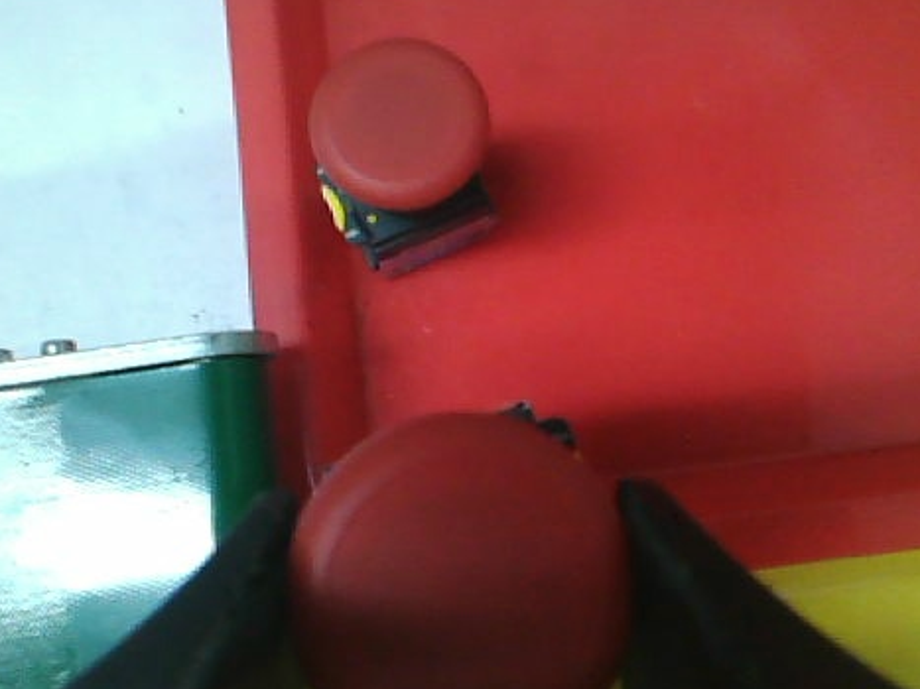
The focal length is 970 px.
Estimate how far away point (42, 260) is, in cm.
27.9
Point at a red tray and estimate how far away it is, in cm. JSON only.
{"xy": [783, 75], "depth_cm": 28.8}
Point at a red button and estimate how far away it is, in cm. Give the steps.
Pixel: (398, 119)
Edge pixels: (310, 125), (487, 125)
Apparent size = 487 − 310 = 177 px
Physical size ≈ 3.8 cm
Distance from the camera = focal length × physical size ÷ apparent size = 970 × 3.8 ÷ 177 = 20.8 cm
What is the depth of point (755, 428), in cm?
26.5
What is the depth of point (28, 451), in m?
0.199
